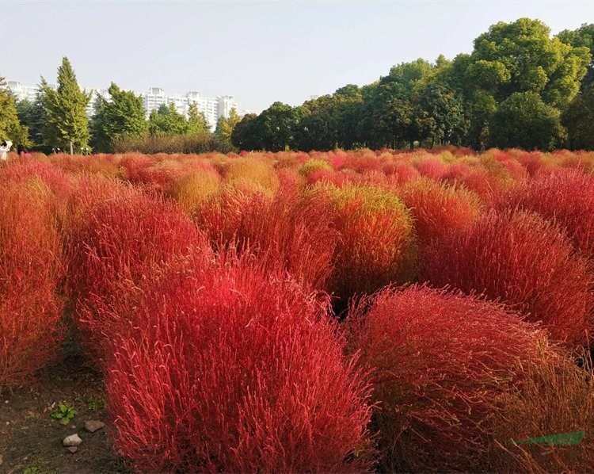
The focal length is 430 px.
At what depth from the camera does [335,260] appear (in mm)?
4602

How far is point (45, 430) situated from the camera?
302 cm

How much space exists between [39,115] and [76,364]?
59.9 metres

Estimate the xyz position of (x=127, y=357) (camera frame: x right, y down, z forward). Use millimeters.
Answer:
(-833, 595, 2125)

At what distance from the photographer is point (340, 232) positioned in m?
4.68

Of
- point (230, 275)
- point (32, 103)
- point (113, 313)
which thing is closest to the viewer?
point (230, 275)

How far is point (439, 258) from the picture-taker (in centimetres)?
398

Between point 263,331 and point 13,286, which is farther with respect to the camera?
point 13,286

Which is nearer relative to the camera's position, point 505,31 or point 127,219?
point 127,219

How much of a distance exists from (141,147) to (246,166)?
1116 inches

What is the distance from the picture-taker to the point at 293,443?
1.86 m

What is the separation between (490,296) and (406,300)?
38.6 inches

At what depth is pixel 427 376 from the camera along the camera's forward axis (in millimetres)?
2457

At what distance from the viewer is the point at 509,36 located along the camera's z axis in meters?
34.4

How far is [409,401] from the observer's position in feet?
8.47

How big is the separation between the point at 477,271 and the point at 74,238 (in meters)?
3.40

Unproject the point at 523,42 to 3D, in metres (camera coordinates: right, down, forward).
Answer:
(17.44, -15.00, 33.28)

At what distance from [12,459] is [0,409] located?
0.68 meters

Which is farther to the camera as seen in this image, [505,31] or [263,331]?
[505,31]

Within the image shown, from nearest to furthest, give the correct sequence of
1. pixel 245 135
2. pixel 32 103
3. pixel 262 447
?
pixel 262 447
pixel 245 135
pixel 32 103

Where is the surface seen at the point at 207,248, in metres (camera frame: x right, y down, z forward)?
(-0.66, 0.08, 3.15)

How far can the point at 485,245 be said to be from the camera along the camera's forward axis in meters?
3.52

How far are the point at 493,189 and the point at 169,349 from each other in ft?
26.8
